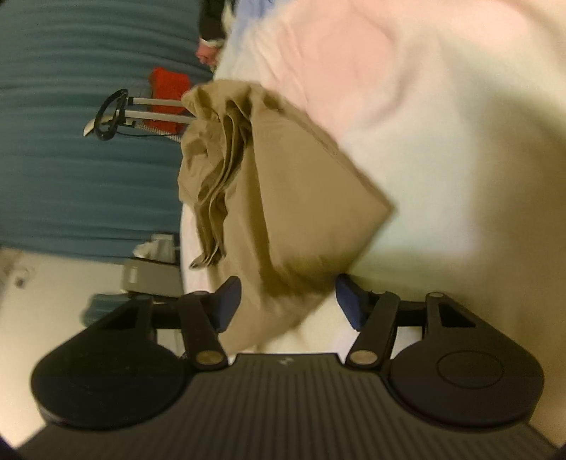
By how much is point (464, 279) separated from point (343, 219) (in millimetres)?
74

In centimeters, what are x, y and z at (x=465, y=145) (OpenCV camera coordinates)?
(7.8, -3.3, 9.3)

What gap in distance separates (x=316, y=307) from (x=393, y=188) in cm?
9.8

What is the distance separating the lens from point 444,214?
0.104 m

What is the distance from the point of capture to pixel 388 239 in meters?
0.131

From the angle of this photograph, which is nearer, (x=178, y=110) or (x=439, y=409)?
(x=439, y=409)

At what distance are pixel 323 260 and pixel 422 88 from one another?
112 millimetres

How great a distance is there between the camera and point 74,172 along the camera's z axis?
1.314m

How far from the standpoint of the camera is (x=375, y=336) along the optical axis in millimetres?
66

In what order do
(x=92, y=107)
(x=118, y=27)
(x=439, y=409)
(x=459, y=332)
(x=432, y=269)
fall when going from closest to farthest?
(x=439, y=409), (x=459, y=332), (x=432, y=269), (x=118, y=27), (x=92, y=107)

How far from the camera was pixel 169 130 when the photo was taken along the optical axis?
1070mm

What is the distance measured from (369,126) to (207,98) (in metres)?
0.307

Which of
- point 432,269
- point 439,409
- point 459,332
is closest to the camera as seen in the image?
point 439,409

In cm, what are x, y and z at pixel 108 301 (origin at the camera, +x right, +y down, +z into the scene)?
(-129.2, 59.4, 150.6)

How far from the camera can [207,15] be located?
0.825 m

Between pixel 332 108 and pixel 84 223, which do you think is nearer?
pixel 332 108

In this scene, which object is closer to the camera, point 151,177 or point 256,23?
point 256,23

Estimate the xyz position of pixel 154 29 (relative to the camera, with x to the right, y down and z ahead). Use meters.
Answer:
(-0.744, -1.066, 1.038)

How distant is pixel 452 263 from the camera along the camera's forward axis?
0.099 meters

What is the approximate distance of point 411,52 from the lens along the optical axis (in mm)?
105

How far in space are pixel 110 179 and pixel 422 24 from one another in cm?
186.2

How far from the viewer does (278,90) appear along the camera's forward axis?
0.853ft

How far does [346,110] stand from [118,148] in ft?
5.511
